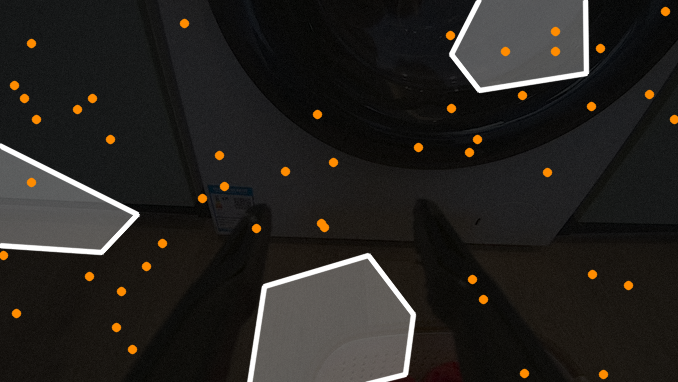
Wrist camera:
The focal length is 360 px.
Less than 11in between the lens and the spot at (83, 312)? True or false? false
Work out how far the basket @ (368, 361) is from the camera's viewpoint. The camera is 16.8in from the basket @ (368, 361).
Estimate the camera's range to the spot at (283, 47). The depth is 15.0in.
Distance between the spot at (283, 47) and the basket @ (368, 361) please ~14.3in
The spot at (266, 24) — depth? 14.2in.
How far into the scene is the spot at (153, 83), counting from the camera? It's roughly 17.4in from the lens.
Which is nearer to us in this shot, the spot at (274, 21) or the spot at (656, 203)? Should be the spot at (274, 21).
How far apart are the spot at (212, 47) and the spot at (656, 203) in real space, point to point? The distance is about 29.8in.
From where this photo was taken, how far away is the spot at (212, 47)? 15.6in, roughly.
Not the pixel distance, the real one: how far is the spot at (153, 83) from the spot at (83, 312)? It comes to 14.7in.
